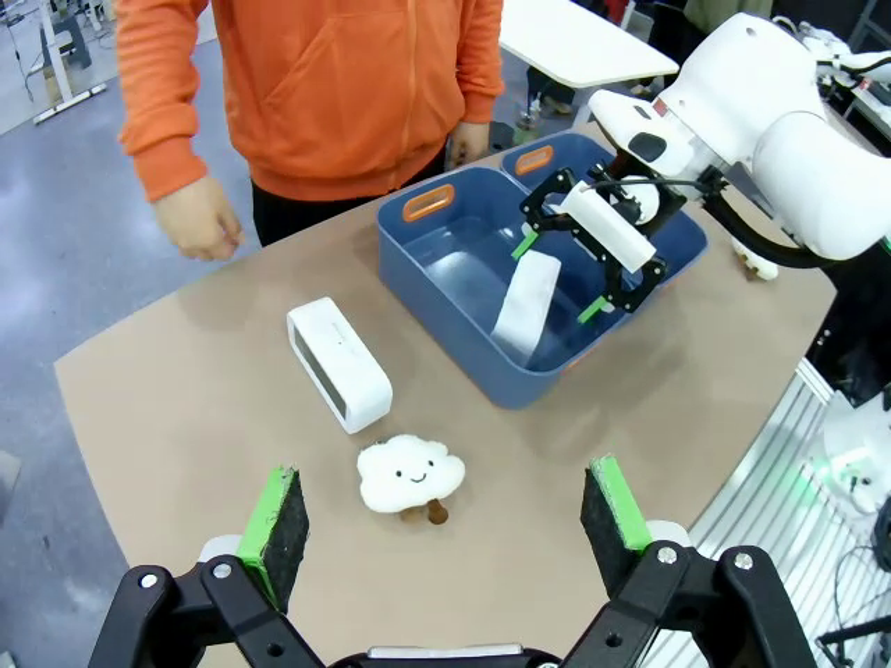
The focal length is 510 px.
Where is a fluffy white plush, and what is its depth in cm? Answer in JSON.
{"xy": [407, 472], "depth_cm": 45.0}
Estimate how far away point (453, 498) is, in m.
0.490
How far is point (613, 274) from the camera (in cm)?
45.4
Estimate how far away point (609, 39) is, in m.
1.289
